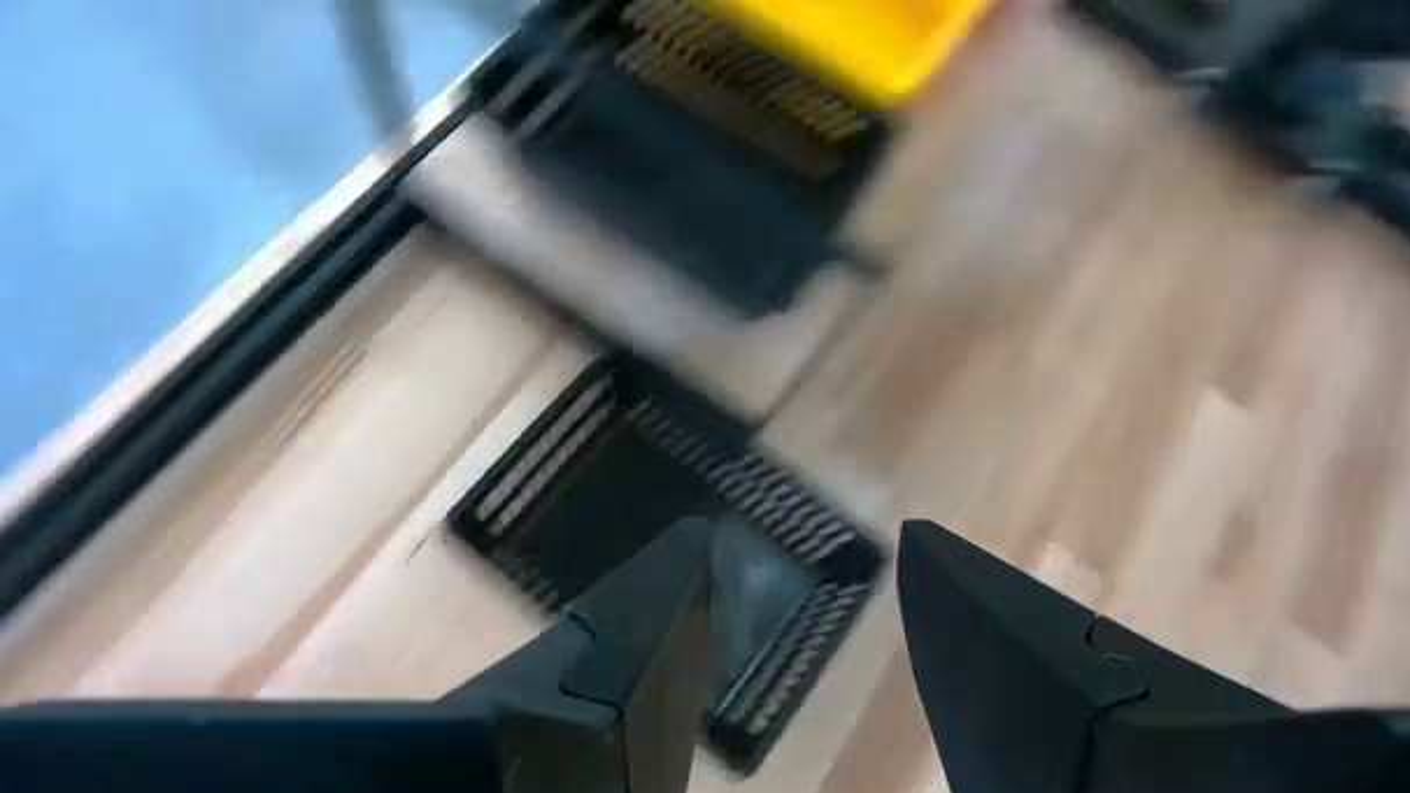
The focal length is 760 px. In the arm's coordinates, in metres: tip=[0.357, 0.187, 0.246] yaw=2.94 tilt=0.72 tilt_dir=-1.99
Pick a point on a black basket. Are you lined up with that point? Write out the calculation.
Black basket: at (634, 456)
Spot straight below the gripper: (671, 658)
Gap right in the image ≈ -0.022 m
Gap up in the image ≈ 0.093 m
Image right, in the arm's axes = (cos(yaw), sin(yaw)) = (cos(2.94), sin(2.94)) = (-0.980, 0.200)
Image up, in the arm's axes = (-sin(yaw), cos(yaw)) = (-0.200, -0.980)
Move = gap right * image right + gap up * image up = -0.022 * (-0.980, 0.200) + 0.093 * (-0.200, -0.980) = (0.003, -0.096) m
Goal = tip + move = (0.357, 0.187) + (0.003, -0.096) = (0.360, 0.091) m
Length of the move = sqrt(0.003^2 + (-0.096)^2) = 0.096 m
Lined up (within 0.02 m)? 0.096 >= 0.02, so no
